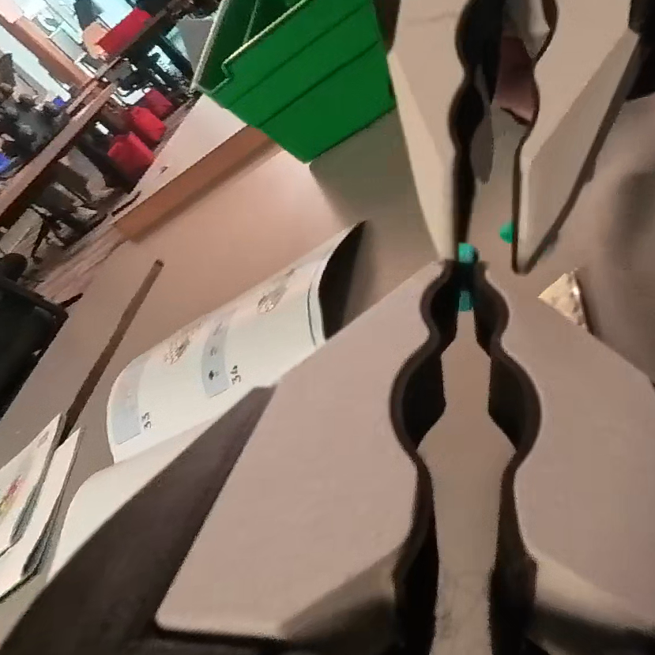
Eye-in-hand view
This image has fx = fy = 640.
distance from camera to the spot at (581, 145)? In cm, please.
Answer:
14.5 cm.
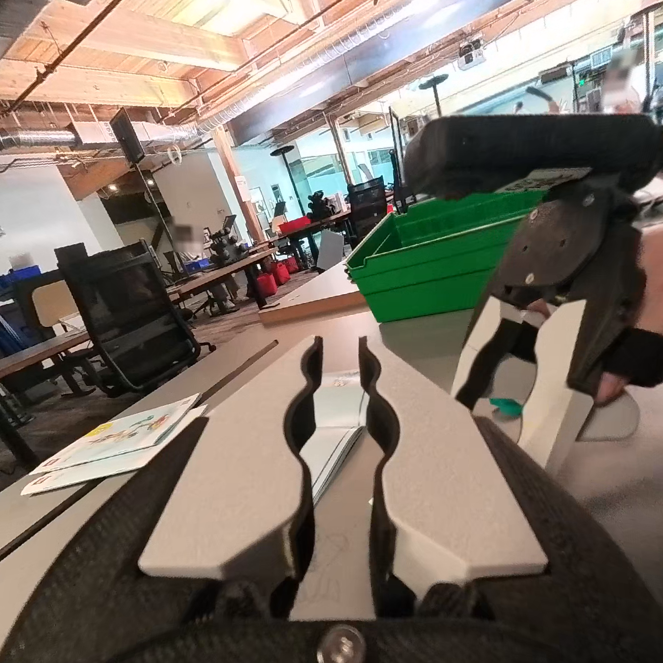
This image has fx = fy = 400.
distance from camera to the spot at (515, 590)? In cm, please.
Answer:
5.5 cm.
